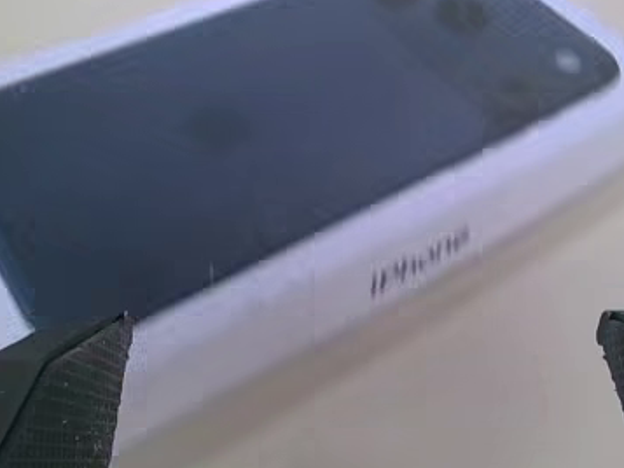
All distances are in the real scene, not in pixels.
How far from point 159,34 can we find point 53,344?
0.113 metres

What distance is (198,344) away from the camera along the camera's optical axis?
0.407 ft

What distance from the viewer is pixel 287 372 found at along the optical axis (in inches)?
6.02

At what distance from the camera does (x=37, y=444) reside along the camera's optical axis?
0.219 ft

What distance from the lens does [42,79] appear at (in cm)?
16.0

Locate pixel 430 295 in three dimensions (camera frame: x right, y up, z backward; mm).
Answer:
(29, -15, -168)

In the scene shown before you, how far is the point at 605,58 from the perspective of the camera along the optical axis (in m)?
0.177

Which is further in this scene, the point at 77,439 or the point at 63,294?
the point at 63,294

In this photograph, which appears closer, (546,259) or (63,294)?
(63,294)

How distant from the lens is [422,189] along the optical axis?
0.478 feet

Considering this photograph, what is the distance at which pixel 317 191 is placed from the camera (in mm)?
143

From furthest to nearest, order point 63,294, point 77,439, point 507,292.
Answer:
point 507,292 > point 63,294 > point 77,439

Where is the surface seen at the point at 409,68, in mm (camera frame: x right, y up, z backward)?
(24, 40, -170)

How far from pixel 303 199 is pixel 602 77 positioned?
0.279 feet

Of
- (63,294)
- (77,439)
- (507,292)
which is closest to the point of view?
(77,439)

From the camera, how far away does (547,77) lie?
171 millimetres

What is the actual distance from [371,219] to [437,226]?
17 millimetres

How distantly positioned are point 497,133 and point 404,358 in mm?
55

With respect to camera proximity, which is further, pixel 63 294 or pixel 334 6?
pixel 334 6

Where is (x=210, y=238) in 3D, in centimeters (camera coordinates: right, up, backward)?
(-1.9, -0.1, -13.4)

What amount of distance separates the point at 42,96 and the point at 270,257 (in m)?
0.068

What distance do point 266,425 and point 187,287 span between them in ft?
0.128

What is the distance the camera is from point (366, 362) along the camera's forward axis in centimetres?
15.6
